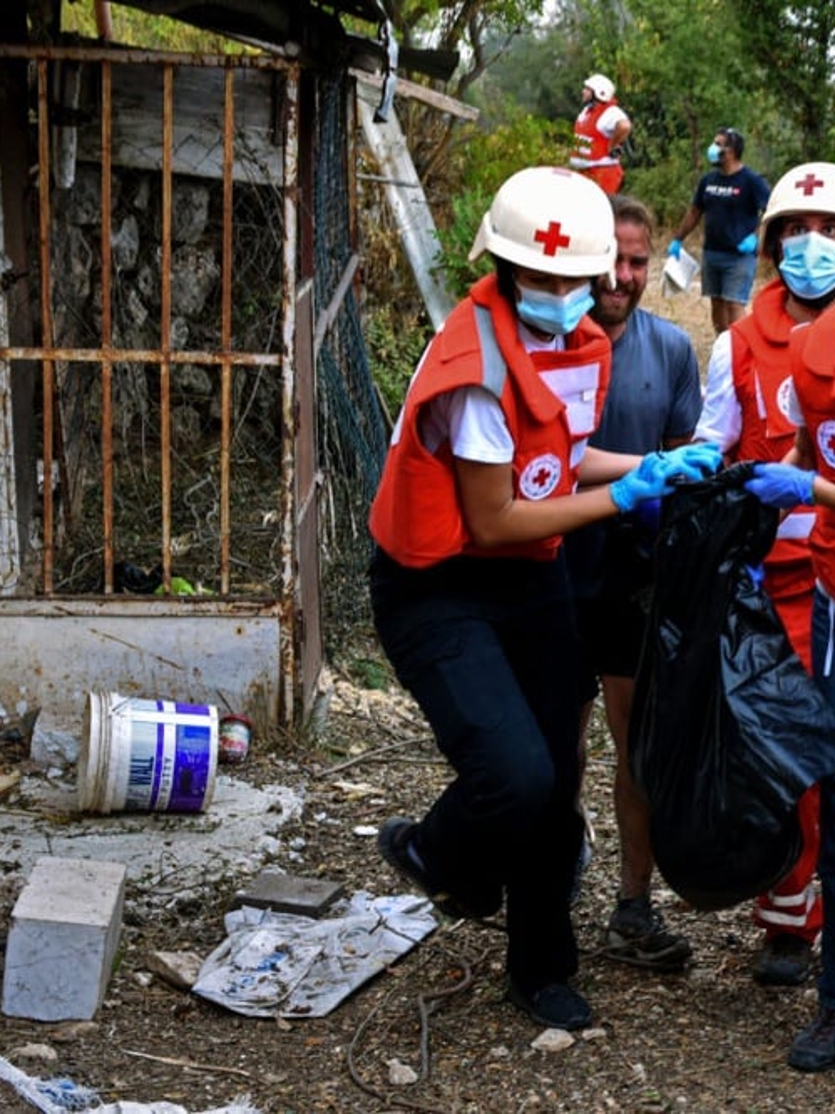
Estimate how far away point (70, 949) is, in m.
4.453
